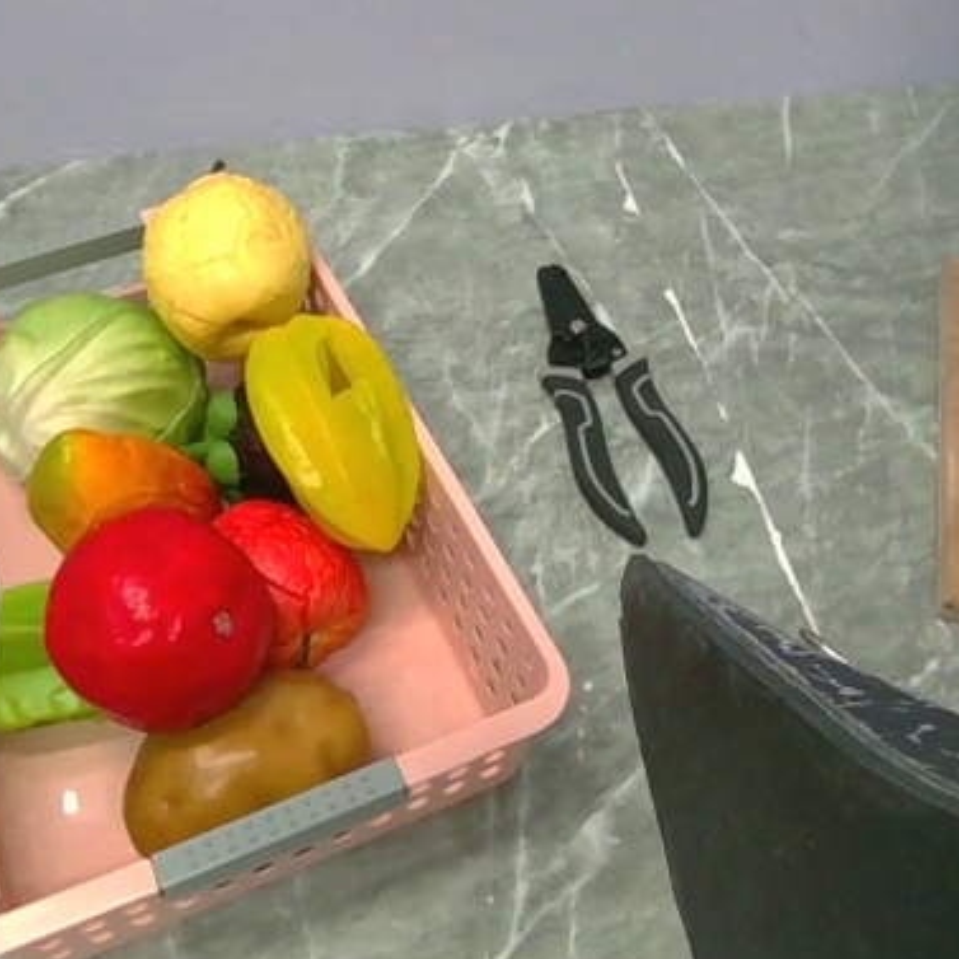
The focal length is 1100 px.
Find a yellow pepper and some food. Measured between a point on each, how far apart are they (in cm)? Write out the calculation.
Yellow pepper: pixel (324, 390), depth ~ 41.1 cm
Food: pixel (286, 741), depth ~ 37.6 cm
Difference in the image plane ~ 12.3 cm
Depth difference = 41.1 - 37.6 = 3.5 cm
Total distance = sqrt(difference in the image plane**2 + depth difference**2) = sqrt(12.3**2 + 3.5**2) = 12.8 cm
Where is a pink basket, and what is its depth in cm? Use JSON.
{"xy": [39, 868], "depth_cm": 40.2}
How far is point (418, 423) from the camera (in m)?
0.424
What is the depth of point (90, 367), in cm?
45.1
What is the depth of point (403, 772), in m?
0.339
